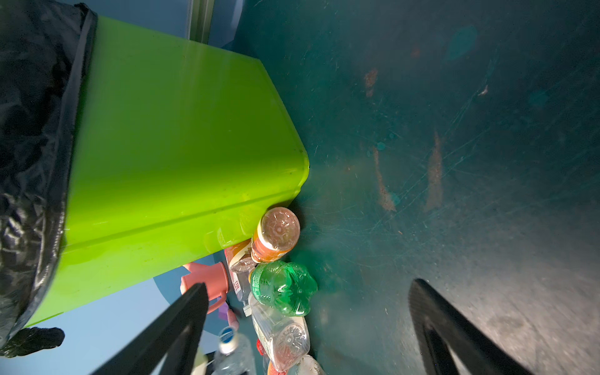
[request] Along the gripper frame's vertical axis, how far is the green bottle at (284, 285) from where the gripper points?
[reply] Move the gripper 0.156 m down.
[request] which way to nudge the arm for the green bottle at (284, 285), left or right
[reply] Looks like left.
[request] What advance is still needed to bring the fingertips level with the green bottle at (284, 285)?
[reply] 0.118 m from the fingertips.
